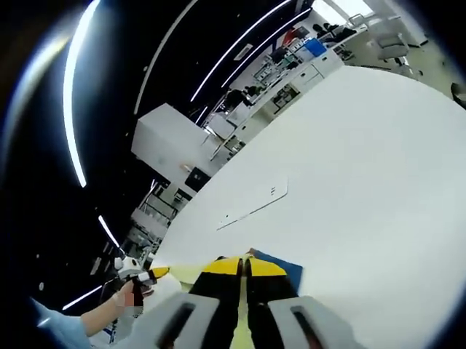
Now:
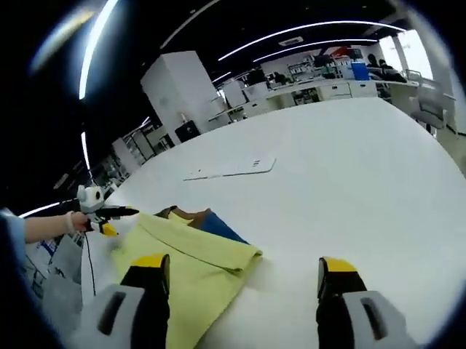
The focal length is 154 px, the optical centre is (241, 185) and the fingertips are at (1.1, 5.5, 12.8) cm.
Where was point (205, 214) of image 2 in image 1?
[250, 253]
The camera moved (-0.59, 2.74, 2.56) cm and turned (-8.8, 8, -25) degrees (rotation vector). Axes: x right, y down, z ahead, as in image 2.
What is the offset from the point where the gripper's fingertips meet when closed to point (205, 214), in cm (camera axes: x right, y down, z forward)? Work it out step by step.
Match in image 1: (250, 253)
Lens distortion: small
With the camera's turn undone = (250, 253) rotated by (8.8, -8, 25) degrees = (206, 221)
Shift in y = 221 - 214 = 7 px, too small to triangulate
Estimated depth ≈ 25.9 cm
Right of the camera ≈ -6.2 cm
Down from the camera ≈ 5.0 cm
From the fingertips = (right, down, depth) - fingertips = (-6.2, 5.0, 25.9) - (1.1, 5.5, 12.8) = (-7.3, -0.5, 13.1) cm
Between the fingers? no
